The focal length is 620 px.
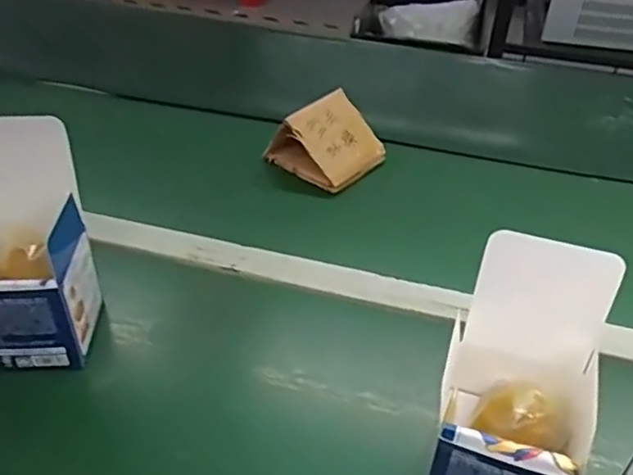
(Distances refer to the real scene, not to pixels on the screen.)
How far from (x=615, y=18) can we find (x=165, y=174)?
1.733 metres

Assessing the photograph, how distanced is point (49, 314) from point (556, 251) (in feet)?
1.196

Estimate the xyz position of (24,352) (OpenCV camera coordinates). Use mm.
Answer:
(-235, 92, 498)

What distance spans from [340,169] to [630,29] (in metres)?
1.709

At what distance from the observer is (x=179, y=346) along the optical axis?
0.963 metres

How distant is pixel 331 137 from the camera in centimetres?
73.8

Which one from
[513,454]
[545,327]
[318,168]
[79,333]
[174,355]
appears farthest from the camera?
[174,355]

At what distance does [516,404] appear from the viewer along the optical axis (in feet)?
1.273

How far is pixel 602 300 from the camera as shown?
38.0cm

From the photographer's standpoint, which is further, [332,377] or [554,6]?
[554,6]

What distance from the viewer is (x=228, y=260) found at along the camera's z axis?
640 millimetres

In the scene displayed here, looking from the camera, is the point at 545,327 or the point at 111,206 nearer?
the point at 545,327

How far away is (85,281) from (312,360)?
0.529 meters

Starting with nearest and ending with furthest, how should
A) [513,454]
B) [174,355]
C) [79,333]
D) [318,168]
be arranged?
[513,454], [79,333], [318,168], [174,355]

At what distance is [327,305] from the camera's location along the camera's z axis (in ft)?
3.145

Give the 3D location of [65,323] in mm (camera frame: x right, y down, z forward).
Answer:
(-195, 67, 483)

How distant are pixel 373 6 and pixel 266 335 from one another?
81.23 inches

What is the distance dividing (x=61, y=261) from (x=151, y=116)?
1.218 ft

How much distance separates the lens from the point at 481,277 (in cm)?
40.0

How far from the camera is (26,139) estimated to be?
1.572 feet

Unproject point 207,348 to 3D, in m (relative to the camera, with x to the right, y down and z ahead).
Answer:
(-0.173, 0.177, 0.988)

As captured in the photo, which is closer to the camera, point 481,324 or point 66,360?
point 481,324

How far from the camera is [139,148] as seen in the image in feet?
2.736
